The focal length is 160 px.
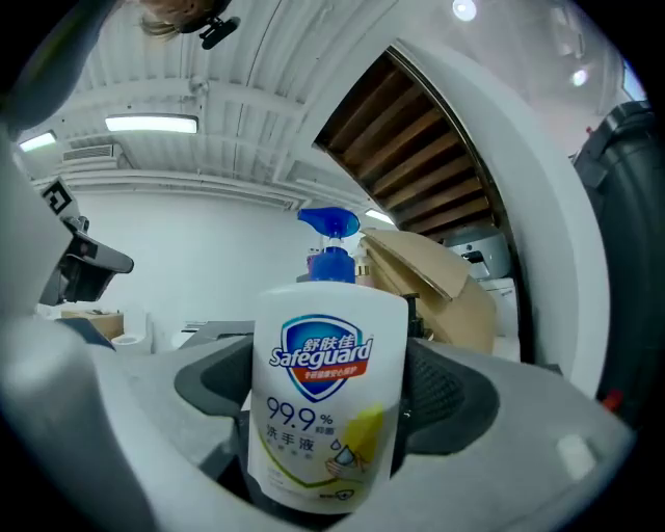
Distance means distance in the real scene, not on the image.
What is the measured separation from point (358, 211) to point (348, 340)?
3251 mm

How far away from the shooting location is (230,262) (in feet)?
6.91

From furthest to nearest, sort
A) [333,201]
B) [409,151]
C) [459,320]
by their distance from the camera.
1. [333,201]
2. [409,151]
3. [459,320]

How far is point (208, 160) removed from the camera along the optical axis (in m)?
1.71

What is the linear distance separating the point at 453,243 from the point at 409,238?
2.872 feet

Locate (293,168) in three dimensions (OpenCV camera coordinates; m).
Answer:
(-0.539, -1.398, 2.095)

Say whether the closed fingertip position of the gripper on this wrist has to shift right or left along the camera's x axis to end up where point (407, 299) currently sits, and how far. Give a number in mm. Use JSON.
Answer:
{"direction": "right", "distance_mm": 144}

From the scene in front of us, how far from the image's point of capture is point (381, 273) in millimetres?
367

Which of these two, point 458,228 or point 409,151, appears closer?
point 409,151

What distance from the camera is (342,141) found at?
155.9cm

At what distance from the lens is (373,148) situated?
1.50 m

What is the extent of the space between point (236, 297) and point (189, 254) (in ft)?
3.10

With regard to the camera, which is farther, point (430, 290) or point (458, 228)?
point (458, 228)

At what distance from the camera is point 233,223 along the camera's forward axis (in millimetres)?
2215

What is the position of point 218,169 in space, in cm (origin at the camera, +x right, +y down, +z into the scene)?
(-169.0, -141.9, 188.7)

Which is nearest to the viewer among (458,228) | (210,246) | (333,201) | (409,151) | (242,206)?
(409,151)

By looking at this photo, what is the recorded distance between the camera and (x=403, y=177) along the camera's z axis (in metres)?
1.55

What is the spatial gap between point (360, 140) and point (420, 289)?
6.030 feet

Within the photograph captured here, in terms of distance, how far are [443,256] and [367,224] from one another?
10.550 ft

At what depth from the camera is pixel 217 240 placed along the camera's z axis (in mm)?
2059

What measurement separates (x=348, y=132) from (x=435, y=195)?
1243 mm

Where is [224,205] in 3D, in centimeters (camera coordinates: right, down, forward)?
(-169.6, -93.7, 218.3)

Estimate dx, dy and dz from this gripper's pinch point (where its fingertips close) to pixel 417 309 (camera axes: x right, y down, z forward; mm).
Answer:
(188, 43, 190)

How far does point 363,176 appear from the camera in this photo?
5.777 feet

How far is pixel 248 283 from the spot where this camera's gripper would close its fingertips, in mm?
2417

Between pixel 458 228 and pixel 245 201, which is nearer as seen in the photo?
pixel 458 228

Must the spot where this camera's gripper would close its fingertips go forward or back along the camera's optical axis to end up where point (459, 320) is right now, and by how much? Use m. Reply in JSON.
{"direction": "forward", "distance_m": 0.175}
